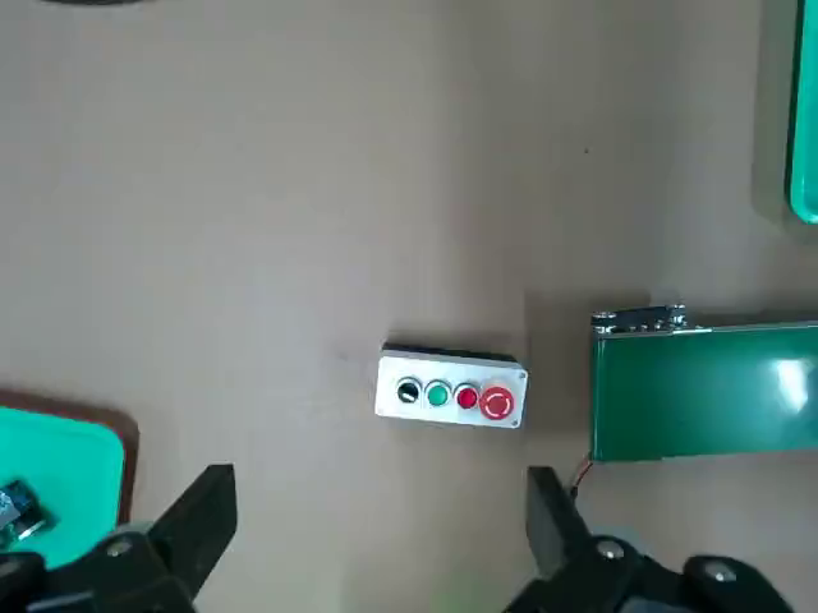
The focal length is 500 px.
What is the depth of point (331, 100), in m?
0.574
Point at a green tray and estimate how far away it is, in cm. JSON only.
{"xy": [69, 460], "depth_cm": 63.2}
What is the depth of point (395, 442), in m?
0.649
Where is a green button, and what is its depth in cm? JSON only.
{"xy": [439, 395], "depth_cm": 55.9}
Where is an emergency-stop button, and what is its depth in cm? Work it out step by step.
Location: (495, 401)
Endpoints: (479, 403), (513, 403)
Size in pixels = 513 - 479 = 34 px
Actual size ≈ 3.7 cm
Depth = focal length * actual size / size in pixels = 500 * 3.7 / 34 = 54.4 cm
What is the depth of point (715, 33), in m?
0.570
